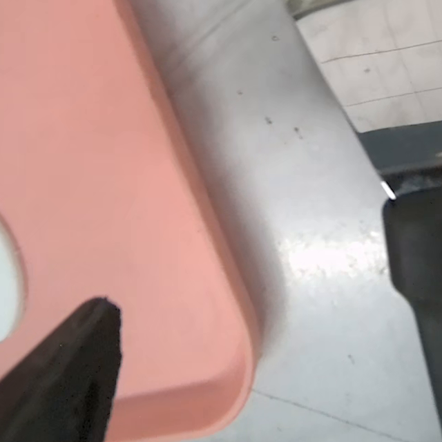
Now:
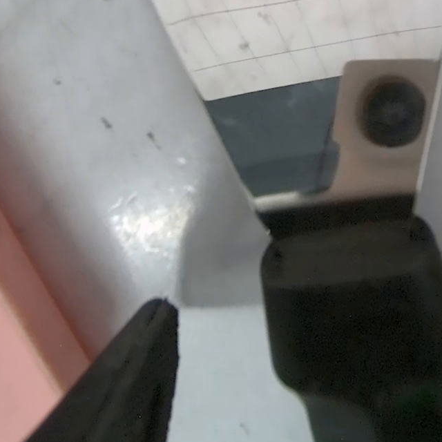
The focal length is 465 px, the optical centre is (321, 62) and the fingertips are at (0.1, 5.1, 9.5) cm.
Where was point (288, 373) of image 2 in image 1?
[400, 281]
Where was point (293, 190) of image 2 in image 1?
[400, 164]
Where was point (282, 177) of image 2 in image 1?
[392, 155]
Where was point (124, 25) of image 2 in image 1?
[284, 57]
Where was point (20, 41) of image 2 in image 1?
[218, 66]
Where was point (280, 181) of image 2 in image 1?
[390, 158]
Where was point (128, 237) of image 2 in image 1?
[278, 197]
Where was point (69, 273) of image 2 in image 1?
[238, 221]
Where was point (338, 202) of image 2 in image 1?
[430, 169]
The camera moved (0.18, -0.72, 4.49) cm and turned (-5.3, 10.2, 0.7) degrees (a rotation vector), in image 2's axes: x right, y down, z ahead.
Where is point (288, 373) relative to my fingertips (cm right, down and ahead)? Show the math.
Match in image 1: (400, 281)
Lens distortion: small
With the camera's turn undone = (400, 281) rotated by (5.3, -10.2, -0.7) degrees = (317, 227)
Disparity in y = 227 − 373 = -146 px
Pixels from centre = 227 − 62 = 165 px
Depth = (focal length × move down − pixels from centre × move ahead) ÷ disparity = (465 × (-0.72) − 165 × 4.49) ÷ (-146) = (-334.8 − 740.85) ÷ (-146) = -1075.65 ÷ (-146) = 7.4 cm
Right of the camera ≈ -0.5 cm
Down from the camera ≈ 4.6 cm
From the fingertips = (right, down, depth) − fingertips = (-0.5, 4.6, 7.4) − (0.1, 5.1, 9.5) = (-0.6, -0.5, -2.1) cm
Between the fingers? maybe
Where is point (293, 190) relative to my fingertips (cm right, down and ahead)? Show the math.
Match in image 1: (400, 164)
Lens distortion: small
With the camera's turn undone = (400, 164) rotated by (5.3, -10.2, -0.7) degrees = (317, 118)
Disparity in y = 118 − 190 = -72 px
Pixels from centre = 118 − 62 = 56 px
Depth = (focal length × move down − pixels from centre × move ahead) ÷ disparity = (465 × (-0.72) − 56 × 4.49) ÷ (-72) = (-334.8 − 251.44) ÷ (-72) = -586.24 ÷ (-72) = 8.1 cm
Right of the camera = (x − centre x) × depth ÷ focal length = (293 − 321) × 8.1 ÷ 465 = -0.5 cm
Down from the camera = (y − centre y) × depth ÷ focal length = (190 − 62) × 8.1 ÷ 465 = 2.2 cm
From the fingertips = (right, down, depth) − fingertips = (-0.5, 2.2, 8.1) − (0.1, 5.1, 9.5) = (-0.6, -2.9, -1.4) cm
Between the fingers? no
